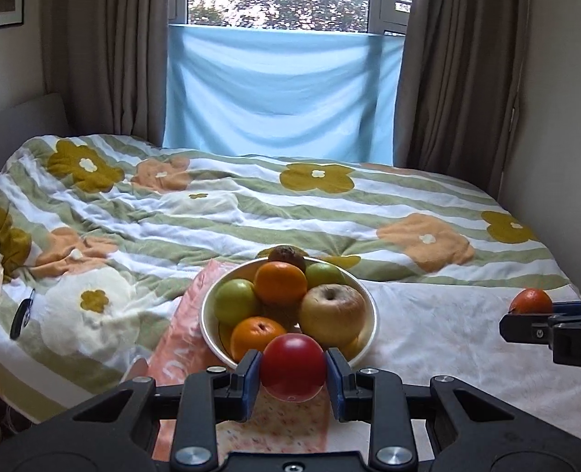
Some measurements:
deeper of point x=38, y=76 and point x=165, y=382: Point x=38, y=76.
true distance point x=192, y=1 to point x=350, y=467: 184.2 cm.
point x=115, y=157 z distance from camera: 129.3 cm.
depth gap point x=192, y=1 vs point x=350, y=467: 128.9 cm.
point x=382, y=359 z-depth: 36.0 cm.
